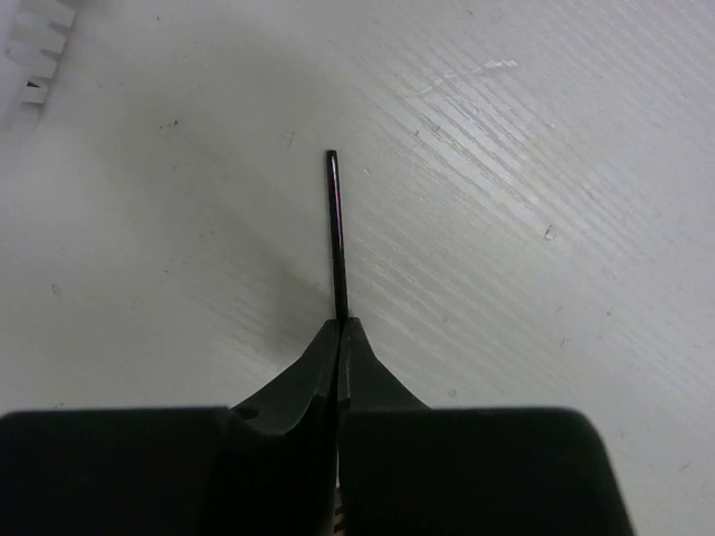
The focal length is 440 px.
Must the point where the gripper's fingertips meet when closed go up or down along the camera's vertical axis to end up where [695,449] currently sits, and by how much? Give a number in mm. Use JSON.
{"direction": "down", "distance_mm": 53}

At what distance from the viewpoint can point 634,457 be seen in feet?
0.576

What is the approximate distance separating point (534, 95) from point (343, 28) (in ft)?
0.196

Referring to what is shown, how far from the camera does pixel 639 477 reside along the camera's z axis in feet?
0.587

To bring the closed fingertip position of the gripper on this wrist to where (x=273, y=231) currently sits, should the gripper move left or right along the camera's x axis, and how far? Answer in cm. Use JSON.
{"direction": "left", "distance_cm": 2.2}

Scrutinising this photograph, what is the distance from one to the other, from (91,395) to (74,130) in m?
0.092

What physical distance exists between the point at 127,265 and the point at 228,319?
37 millimetres

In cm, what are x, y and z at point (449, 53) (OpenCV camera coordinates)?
(2.6, -6.3, 12.7)

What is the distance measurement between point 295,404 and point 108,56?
0.371ft

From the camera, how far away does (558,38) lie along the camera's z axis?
127 millimetres

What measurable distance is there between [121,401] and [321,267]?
8.9 cm

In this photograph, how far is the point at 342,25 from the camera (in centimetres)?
12.4

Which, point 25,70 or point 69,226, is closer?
point 25,70

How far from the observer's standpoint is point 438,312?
15.2 centimetres

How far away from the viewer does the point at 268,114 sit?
0.130 metres

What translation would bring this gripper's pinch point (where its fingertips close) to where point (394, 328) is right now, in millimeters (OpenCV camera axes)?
(17, 1, 4)

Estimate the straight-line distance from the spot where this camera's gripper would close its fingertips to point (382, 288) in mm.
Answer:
19

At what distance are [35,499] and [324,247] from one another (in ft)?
0.382

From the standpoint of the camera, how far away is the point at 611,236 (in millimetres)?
146

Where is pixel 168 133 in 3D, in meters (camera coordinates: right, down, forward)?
(-0.057, -0.041, 0.131)

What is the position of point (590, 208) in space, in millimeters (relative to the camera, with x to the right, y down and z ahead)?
(75, -21, 143)

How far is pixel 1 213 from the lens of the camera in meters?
0.136

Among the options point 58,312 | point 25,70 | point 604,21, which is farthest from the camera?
point 58,312

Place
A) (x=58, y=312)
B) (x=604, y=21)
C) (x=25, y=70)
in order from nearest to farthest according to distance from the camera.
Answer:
(x=25, y=70), (x=604, y=21), (x=58, y=312)

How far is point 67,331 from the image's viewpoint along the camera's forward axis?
14.9 centimetres
